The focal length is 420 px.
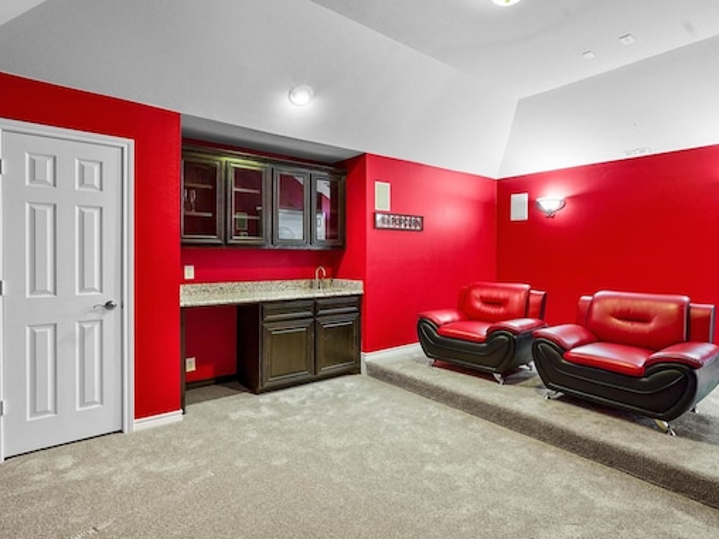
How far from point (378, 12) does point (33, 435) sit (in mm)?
3754

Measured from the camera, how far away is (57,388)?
313 centimetres

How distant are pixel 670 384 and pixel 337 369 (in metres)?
3.02

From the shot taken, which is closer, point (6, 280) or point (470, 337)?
point (6, 280)

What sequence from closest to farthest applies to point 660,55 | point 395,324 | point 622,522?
point 622,522, point 660,55, point 395,324

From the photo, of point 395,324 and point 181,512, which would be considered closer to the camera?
point 181,512

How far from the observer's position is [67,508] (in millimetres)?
2424

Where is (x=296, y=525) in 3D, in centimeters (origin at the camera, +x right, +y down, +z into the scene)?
(-31, 129, 220)

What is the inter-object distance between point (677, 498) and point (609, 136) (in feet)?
12.3

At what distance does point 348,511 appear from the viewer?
229 centimetres

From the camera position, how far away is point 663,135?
166 inches

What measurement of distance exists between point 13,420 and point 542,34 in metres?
4.67

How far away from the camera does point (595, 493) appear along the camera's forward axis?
2368 mm

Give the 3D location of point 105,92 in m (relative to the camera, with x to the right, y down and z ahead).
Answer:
(-1.78, -1.26, 3.13)

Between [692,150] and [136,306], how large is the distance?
18.2ft

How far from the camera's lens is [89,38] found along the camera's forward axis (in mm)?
2802

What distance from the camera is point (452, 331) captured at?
4.23m

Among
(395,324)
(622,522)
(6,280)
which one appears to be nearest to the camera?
(622,522)

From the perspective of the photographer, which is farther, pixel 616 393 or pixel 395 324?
pixel 395 324

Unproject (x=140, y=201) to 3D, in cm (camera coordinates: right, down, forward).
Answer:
(-163, -52, 334)

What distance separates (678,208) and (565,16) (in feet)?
9.05

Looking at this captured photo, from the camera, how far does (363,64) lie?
11.7 feet

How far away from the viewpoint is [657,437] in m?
2.70
